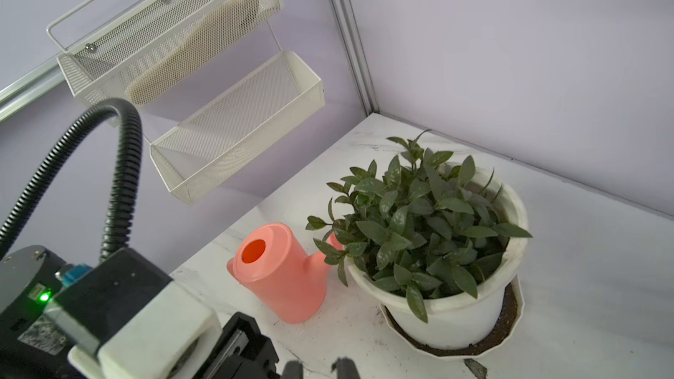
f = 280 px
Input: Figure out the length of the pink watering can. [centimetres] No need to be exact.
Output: ~14 centimetres
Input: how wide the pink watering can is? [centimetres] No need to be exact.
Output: ~9 centimetres
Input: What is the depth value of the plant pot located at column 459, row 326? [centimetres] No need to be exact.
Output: ~27 centimetres
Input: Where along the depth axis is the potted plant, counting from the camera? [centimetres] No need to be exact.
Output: ~23 centimetres
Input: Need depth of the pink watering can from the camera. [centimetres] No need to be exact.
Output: ~36 centimetres
